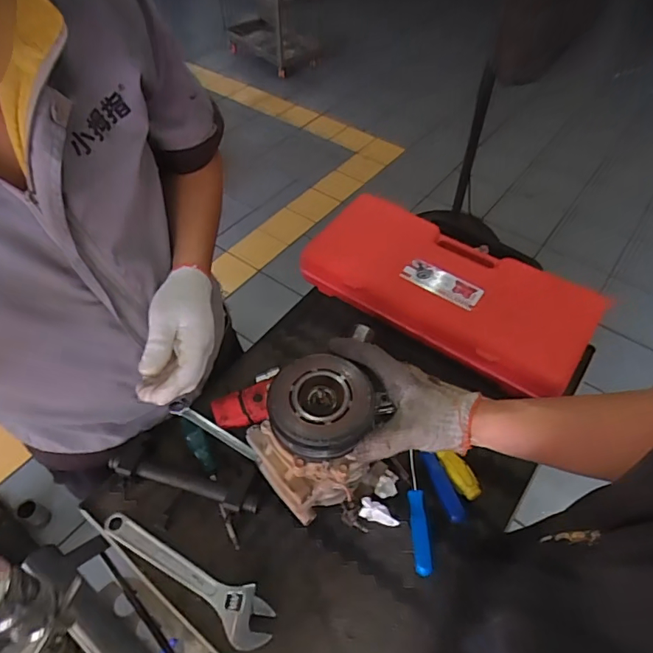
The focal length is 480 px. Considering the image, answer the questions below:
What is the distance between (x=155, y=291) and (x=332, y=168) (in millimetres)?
2351

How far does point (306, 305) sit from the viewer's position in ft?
2.825

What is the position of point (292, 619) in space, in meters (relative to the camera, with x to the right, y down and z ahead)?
(-0.039, 0.331, 0.540)

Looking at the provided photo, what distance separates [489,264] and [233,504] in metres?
0.547

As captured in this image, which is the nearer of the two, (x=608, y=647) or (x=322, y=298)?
(x=608, y=647)

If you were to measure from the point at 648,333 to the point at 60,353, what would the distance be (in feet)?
6.942

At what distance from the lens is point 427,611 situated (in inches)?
21.21

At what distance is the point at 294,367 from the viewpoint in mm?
529

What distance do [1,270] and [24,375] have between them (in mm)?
143

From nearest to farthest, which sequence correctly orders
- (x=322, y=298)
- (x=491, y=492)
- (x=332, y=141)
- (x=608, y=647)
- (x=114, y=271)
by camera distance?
(x=608, y=647) → (x=114, y=271) → (x=491, y=492) → (x=322, y=298) → (x=332, y=141)

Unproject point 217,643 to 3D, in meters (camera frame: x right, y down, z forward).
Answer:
(-0.120, 0.347, 0.524)

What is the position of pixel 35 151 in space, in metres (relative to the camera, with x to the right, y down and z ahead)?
(-0.238, -0.143, 0.390)

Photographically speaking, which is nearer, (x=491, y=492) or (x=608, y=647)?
(x=608, y=647)

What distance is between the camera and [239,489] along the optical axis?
60.0 centimetres

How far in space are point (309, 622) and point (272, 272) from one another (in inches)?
68.57

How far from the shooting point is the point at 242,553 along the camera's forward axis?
0.593 meters

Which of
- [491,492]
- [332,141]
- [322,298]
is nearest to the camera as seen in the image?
[491,492]

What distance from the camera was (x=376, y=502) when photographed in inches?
24.25

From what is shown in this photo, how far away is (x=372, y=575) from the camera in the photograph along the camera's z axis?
57.0cm

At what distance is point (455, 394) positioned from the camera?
53.1 cm

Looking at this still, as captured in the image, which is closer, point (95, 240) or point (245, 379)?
point (95, 240)

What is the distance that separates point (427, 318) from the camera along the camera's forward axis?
2.512ft

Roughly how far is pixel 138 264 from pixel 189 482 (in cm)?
29.3
